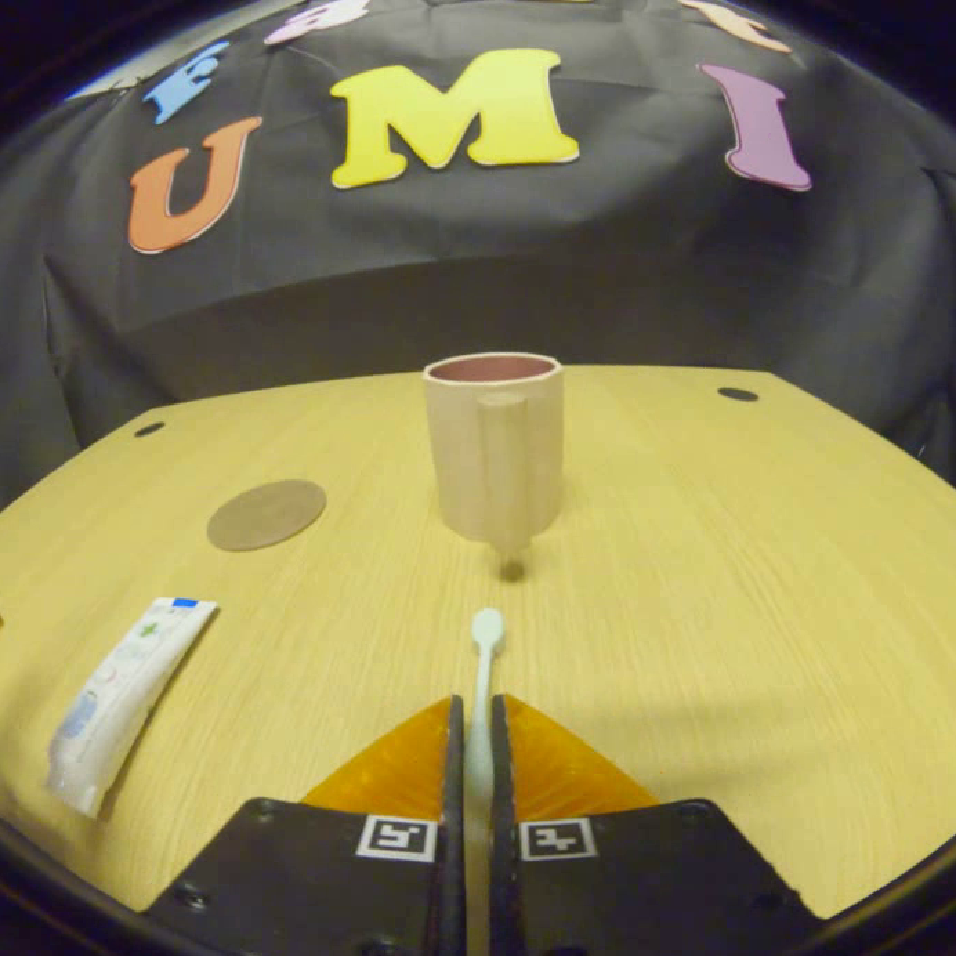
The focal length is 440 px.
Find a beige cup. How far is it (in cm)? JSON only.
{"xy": [493, 445], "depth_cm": 18.4}
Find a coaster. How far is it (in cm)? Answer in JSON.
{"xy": [267, 514], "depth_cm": 29.8}
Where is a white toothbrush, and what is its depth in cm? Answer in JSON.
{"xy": [484, 648], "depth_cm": 17.8}
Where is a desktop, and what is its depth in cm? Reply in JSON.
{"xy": [774, 580], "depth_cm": 20.3}
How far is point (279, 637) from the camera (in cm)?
19.5
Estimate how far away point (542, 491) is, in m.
0.247
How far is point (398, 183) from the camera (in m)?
0.449
